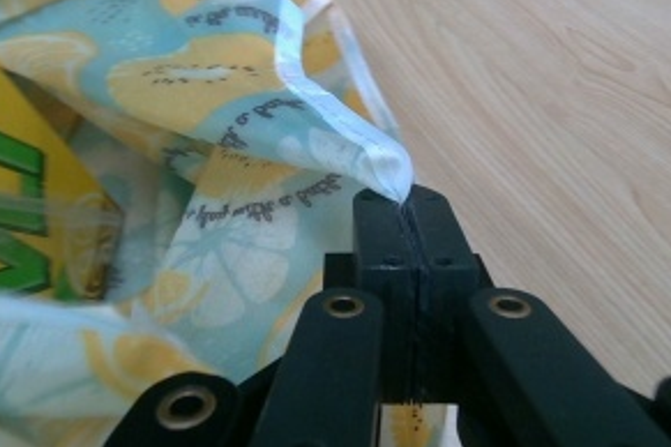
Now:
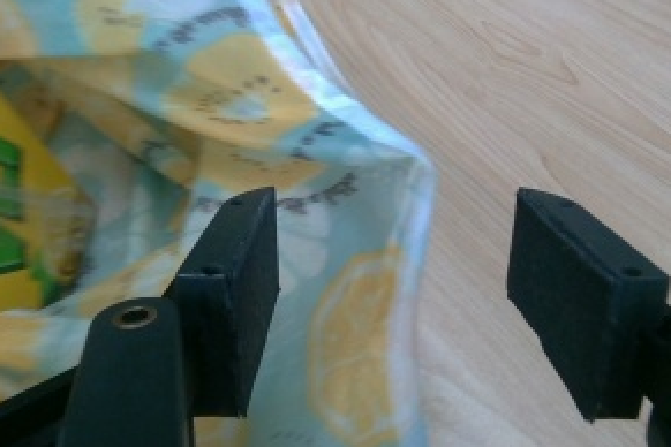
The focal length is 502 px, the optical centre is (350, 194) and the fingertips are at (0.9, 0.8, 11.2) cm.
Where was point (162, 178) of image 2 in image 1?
[188, 186]
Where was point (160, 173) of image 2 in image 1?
[186, 181]
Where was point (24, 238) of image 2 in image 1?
[47, 255]
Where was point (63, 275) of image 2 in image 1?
[89, 291]
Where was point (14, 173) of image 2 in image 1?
[37, 181]
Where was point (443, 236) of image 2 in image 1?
[515, 278]
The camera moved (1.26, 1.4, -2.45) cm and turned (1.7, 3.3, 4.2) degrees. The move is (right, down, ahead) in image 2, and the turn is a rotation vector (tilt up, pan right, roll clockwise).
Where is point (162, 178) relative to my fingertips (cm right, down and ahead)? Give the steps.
Same point in image 1: (188, 186)
Lens distortion: small
With the camera's turn undone = (188, 186) rotated by (-1.7, -3.3, -4.2) degrees = (156, 214)
Parallax in y = 214 - 178 = 36 px
Pixels from centre = 214 - 194 = 20 px
Depth = (focal length * move down - pixels from centre * move ahead) / parallax = (502 * 1.4 - 20 * (-2.45)) / 36 = (702.8 - (-49)) / 36 = 751.8 / 36 = 20.9 cm
Right of the camera = (x - centre x) * depth / focal length = (162 - 350) * 20.9 / 502 = -7.8 cm
Down from the camera = (y - centre y) * depth / focal length = (178 - 194) * 20.9 / 502 = -0.7 cm
From the fingertips = (right, down, depth) - fingertips = (-7.8, -0.7, 20.9) - (0.9, 0.8, 11.2) = (-8.7, -1.5, 9.7) cm
Would the fingertips close on that exact spot? no
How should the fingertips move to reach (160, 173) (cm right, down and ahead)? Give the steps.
Same point in image 1: (186, 181)
Lens distortion: small
With the camera's turn undone = (186, 181) rotated by (-1.7, -3.3, -4.2) degrees = (153, 209)
Parallax in y = 209 - 173 = 36 px
Pixels from centre = 209 - 194 = 15 px
Depth = (focal length * move down - pixels from centre * move ahead) / parallax = (502 * 1.4 - 15 * (-2.45)) / 36 = (702.8 - (-36.75)) / 36 = 739.55 / 36 = 20.5 cm
Right of the camera = (x - centre x) * depth / focal length = (160 - 350) * 20.5 / 502 = -7.8 cm
Down from the camera = (y - centre y) * depth / focal length = (173 - 194) * 20.5 / 502 = -0.9 cm
From the fingertips = (right, down, depth) - fingertips = (-7.8, -0.9, 20.5) - (0.9, 0.8, 11.2) = (-8.7, -1.7, 9.3) cm
Would the fingertips close on that exact spot? no
